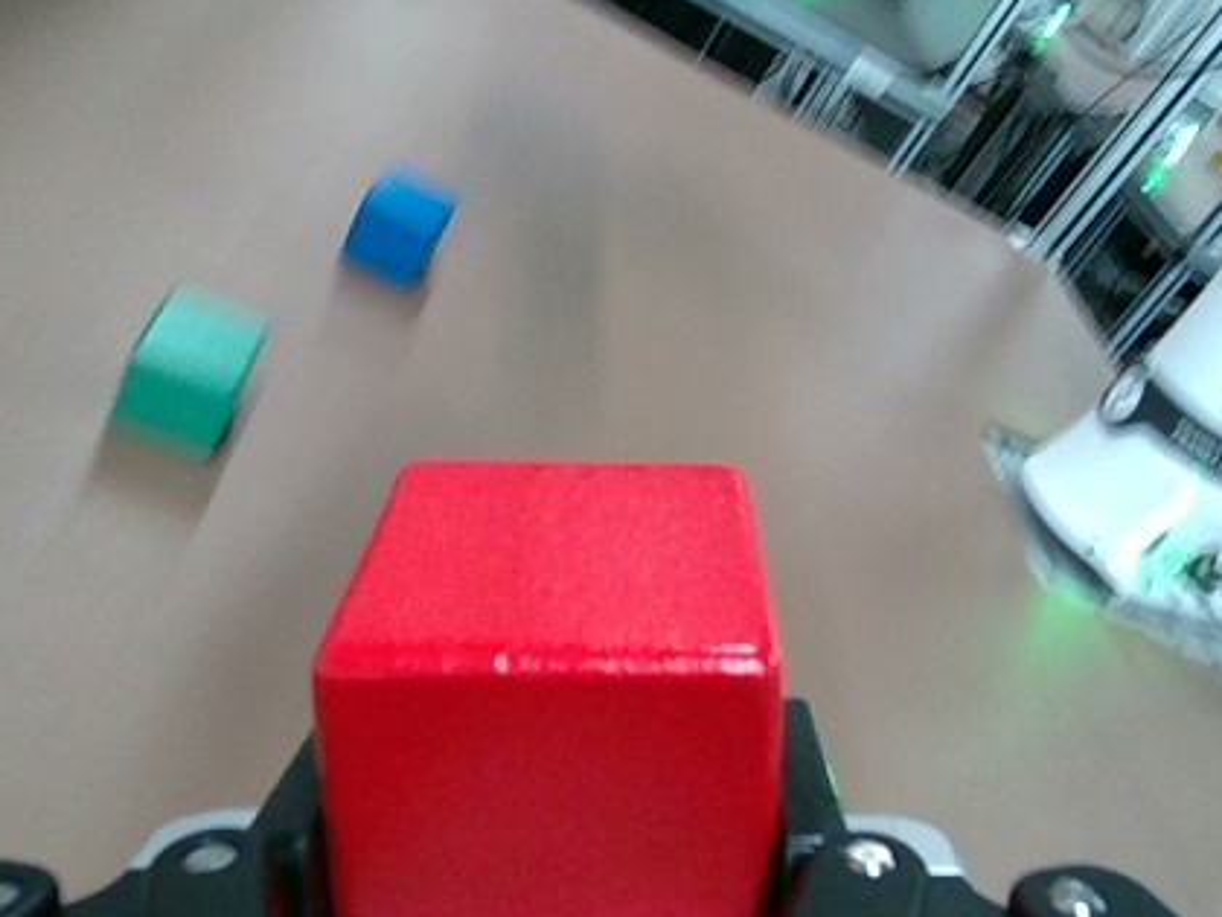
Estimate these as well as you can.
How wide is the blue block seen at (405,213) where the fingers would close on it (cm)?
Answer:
In reality, the blue block seen at (405,213) is 5.4 cm wide.
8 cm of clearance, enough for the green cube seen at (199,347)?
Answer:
Yep
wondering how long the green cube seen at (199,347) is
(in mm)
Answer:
The real-world length of the green cube seen at (199,347) comes to approximately 74 mm.
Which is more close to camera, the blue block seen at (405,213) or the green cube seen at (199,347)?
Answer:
Checking the blue block seen at (405,213) against the green cube seen at (199,347), the one with less depth is the green cube.
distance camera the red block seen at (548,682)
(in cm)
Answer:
The depth of the red block seen at (548,682) is 11.7 cm.
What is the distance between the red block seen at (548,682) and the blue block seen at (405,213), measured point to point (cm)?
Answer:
The actual distance between the red block seen at (548,682) and the blue block seen at (405,213) is close to 61.6 cm.
